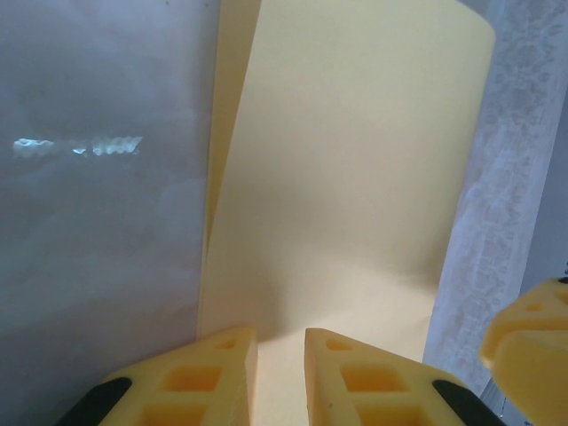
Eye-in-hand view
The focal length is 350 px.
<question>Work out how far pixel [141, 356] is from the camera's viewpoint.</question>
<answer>approximately 3 in</answer>
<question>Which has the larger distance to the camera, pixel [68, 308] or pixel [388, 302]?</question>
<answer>pixel [388, 302]</answer>
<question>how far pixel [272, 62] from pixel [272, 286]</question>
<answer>approximately 2 in</answer>
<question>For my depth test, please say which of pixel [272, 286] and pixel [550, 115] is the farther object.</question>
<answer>pixel [550, 115]</answer>
